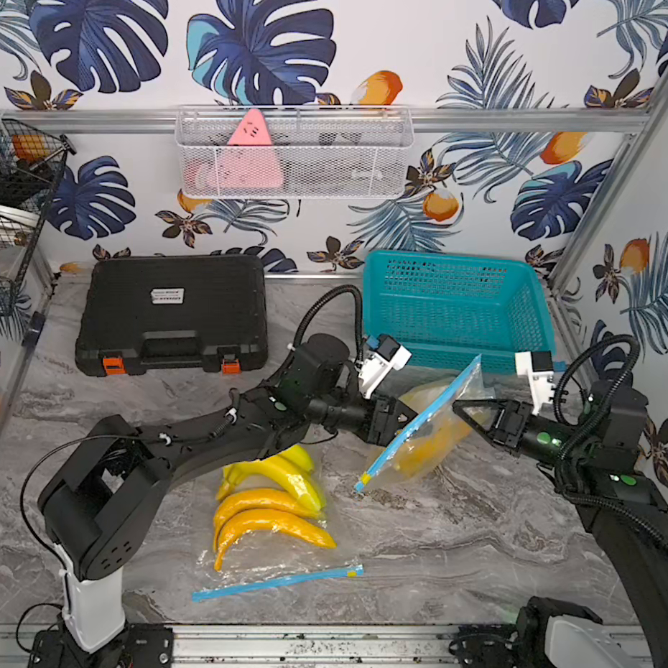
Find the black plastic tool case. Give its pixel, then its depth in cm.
(176, 312), 109.1 cm
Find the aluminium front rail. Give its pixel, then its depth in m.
(208, 658), 0.770 m
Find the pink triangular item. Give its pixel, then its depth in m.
(250, 154), 0.939 m
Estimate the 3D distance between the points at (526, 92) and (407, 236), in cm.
36.4
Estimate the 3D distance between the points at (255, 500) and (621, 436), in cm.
52.5
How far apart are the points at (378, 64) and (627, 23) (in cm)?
38.7
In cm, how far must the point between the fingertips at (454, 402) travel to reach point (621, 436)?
21.2
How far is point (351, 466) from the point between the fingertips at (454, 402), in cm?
25.5
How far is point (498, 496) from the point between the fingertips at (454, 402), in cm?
25.9
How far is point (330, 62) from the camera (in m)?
0.889
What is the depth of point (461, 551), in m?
0.861
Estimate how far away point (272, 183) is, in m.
0.917
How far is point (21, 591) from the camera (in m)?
0.824
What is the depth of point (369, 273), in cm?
113.5
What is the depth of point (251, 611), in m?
0.805
